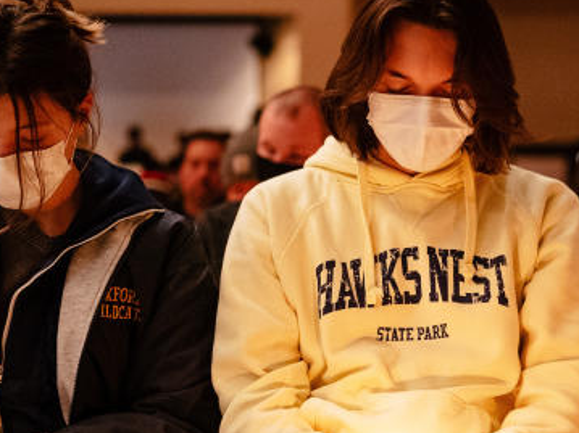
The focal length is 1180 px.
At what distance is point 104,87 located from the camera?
12783 mm

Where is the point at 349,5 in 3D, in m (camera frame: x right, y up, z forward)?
(0.49, 1.70, 9.56)

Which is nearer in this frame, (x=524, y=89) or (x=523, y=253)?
(x=523, y=253)

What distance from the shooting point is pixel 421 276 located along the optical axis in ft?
6.65

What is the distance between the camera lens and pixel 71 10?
2.24 meters

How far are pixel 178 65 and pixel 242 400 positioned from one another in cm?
1053

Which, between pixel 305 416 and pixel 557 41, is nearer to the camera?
pixel 305 416

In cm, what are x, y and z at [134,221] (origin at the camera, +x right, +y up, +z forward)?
(-28, -1, 219)

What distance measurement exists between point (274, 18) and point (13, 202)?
25.7 feet

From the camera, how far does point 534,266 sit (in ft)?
6.79

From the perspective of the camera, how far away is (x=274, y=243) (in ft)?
6.88

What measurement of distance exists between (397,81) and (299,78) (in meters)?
7.43

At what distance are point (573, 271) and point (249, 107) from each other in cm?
984

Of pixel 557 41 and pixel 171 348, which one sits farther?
pixel 557 41

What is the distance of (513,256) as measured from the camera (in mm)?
2076

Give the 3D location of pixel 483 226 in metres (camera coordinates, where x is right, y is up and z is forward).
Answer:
(0.35, -0.02, 2.09)

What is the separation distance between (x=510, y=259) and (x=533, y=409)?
283 mm

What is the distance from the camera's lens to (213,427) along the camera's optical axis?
7.07ft

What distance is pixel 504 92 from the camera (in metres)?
2.09

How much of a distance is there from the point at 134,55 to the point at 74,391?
1042 cm

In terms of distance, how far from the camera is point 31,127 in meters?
2.14
